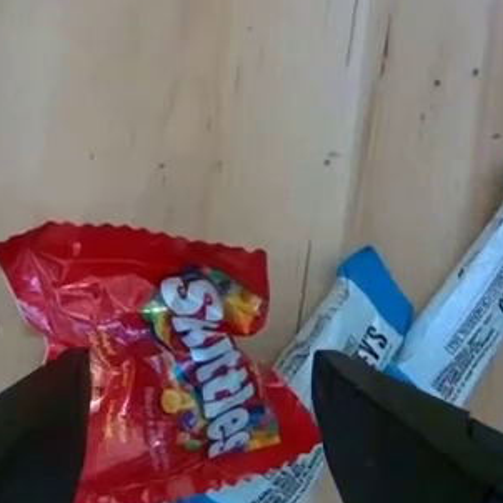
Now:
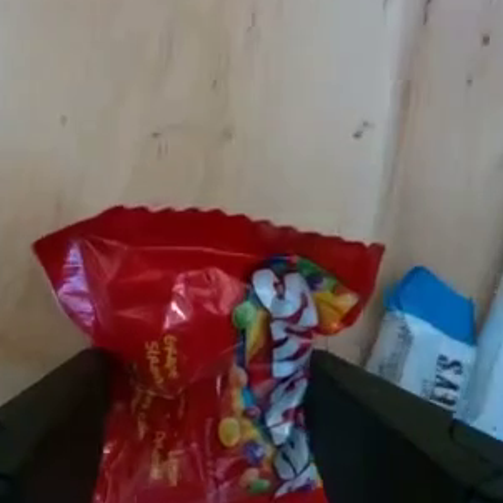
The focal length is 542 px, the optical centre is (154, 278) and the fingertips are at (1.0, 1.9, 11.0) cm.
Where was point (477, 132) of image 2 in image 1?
[432, 156]
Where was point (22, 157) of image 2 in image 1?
[59, 184]
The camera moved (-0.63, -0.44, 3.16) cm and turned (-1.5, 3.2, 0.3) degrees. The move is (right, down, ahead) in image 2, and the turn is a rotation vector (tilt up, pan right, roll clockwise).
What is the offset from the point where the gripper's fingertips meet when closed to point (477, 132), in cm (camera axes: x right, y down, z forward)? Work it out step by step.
Same point in image 1: (432, 156)
Lens distortion: small
Without the rotation = (432, 156) rotated by (1.5, -3.2, -0.3) degrees = (396, 143)
Shift in x = 396 - 477 = -81 px
Pixels from centre = 396 - 154 = 242 px
Depth = (focal length * move right - pixels from centre * move ahead) / shift = (542 * (-0.63) - 242 * 3.16) / (-81) = (-341.46 - 764.72) / (-81) = -1106.18 / (-81) = 13.7 cm
Right of the camera = (x - centre x) * depth / focal length = (477 - 154) * 13.7 / 542 = 8.2 cm
Down from the camera = (y - centre y) * depth / focal length = (132 - 278) * 13.7 / 542 = -3.7 cm
From the fingertips = (right, down, depth) - fingertips = (8.2, -3.7, 13.7) - (1.0, 1.9, 11.0) = (7.2, -5.6, 2.7) cm
Between the fingers? no
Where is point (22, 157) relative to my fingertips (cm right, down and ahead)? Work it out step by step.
Same point in image 1: (59, 184)
Lens distortion: small
Without the rotation = (59, 184) rotated by (1.5, -3.2, -0.3) degrees = (26, 169)
Shift in y = 169 - 157 = 12 px
Pixels from centre = 169 - 278 = -109 px
Depth = (focal length * move down - pixels from centre * move ahead) / shift = (542 * (-0.44) - (-109) * 3.16) / 12 = (-238.48 - (-344.44)) / 12 = 105.96 / 12 = 8.8 cm
Right of the camera = (x - centre x) * depth / focal length = (22 - 154) * 8.8 / 542 = -2.1 cm
Down from the camera = (y - centre y) * depth / focal length = (157 - 278) * 8.8 / 542 = -2.0 cm
From the fingertips = (right, down, depth) - fingertips = (-2.1, -2.0, 8.8) - (1.0, 1.9, 11.0) = (-3.1, -3.9, -2.2) cm
Between the fingers? no
